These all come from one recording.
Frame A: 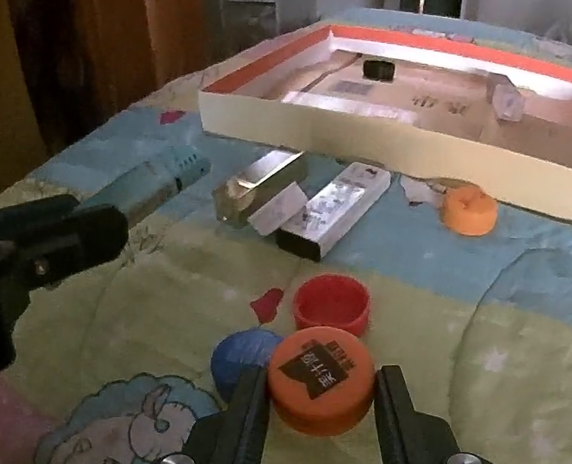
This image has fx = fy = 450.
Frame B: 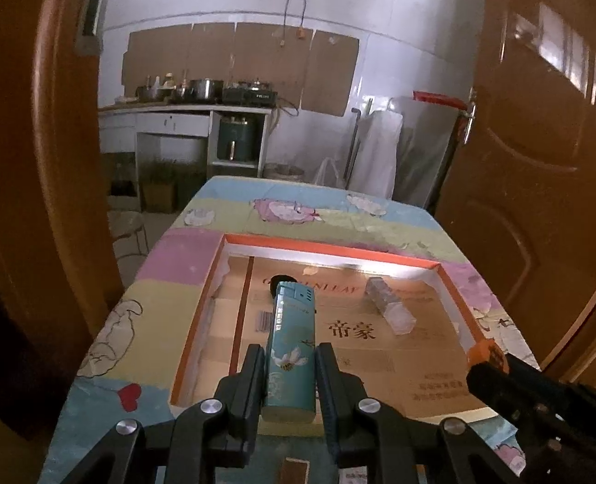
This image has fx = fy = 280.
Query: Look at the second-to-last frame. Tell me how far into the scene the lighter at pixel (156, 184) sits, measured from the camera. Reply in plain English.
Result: Depth: 6.7 inches.
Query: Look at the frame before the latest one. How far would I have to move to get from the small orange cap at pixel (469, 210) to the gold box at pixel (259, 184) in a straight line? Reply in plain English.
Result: Roughly 4.4 inches in a straight line.
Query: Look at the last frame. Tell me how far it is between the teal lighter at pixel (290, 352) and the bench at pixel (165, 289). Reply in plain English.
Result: ~8.5 inches
